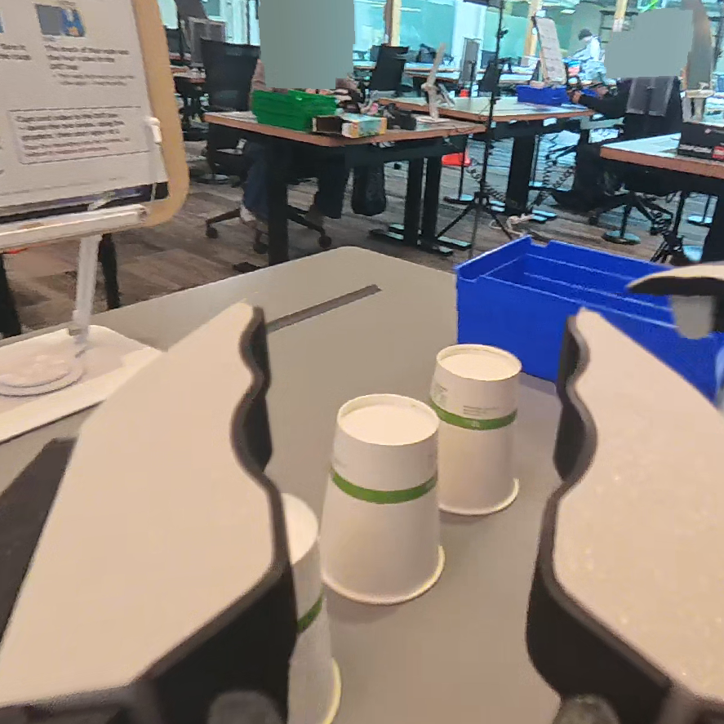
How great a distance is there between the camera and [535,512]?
1.649 ft

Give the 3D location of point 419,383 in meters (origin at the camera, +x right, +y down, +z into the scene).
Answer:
(0.069, 0.024, 0.692)

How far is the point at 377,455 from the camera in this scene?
0.382 meters

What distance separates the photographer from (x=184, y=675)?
0.065 meters

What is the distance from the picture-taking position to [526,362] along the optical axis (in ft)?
2.345

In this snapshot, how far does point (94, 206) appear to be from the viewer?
61.2cm

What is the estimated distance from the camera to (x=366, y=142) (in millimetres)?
2679

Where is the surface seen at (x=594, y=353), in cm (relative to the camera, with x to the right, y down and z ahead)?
(4.0, -0.1, 10.7)

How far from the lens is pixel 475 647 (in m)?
0.385

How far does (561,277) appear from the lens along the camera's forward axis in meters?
0.857

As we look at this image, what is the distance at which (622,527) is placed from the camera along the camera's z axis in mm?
75
